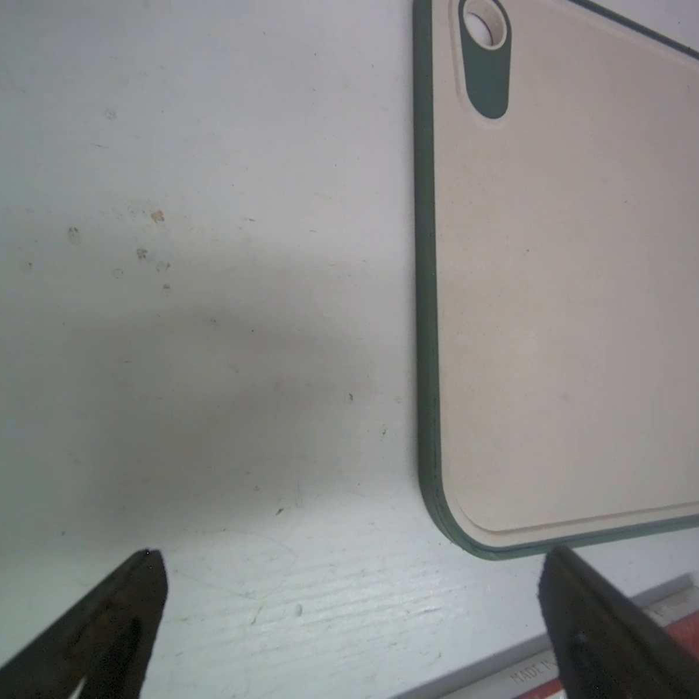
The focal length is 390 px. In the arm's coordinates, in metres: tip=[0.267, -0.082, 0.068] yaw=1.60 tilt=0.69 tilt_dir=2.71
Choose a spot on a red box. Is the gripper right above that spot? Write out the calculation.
Red box: at (698, 629)
Where the gripper would land: (302, 504)
Offset right in the picture: about 0.208 m
Offset up in the picture: about -0.073 m
Picture right, in the arm's axes = (cos(yaw), sin(yaw)) = (cos(1.60), sin(1.60)) = (-0.029, 1.000)
Picture up, in the arm's axes = (-sin(yaw), cos(yaw)) = (-1.000, -0.029)
Move = offset right * picture right + offset up * picture up = 0.208 * (-0.029, 1.000) + (-0.073) * (-1.000, -0.029) = (0.067, 0.210) m
New position = tip + move = (0.267, -0.082) + (0.067, 0.210) = (0.334, 0.128) m
Distance to move = sqrt(0.067^2 + 0.210^2) = 0.220 m
Lined up (within 0.02 m)? 0.220 >= 0.02, so no
